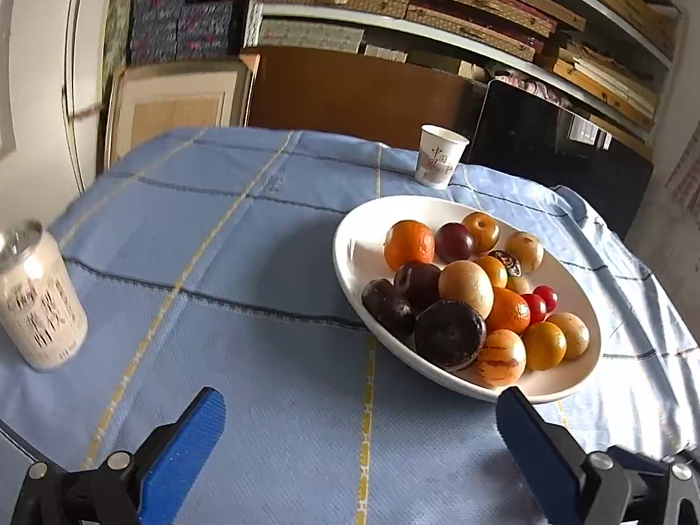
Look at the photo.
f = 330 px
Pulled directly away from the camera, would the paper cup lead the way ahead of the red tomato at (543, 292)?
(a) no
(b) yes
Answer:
b
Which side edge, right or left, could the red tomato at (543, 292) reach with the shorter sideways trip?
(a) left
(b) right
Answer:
b
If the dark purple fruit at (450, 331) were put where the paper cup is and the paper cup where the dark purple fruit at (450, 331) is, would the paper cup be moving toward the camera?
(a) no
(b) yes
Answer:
b
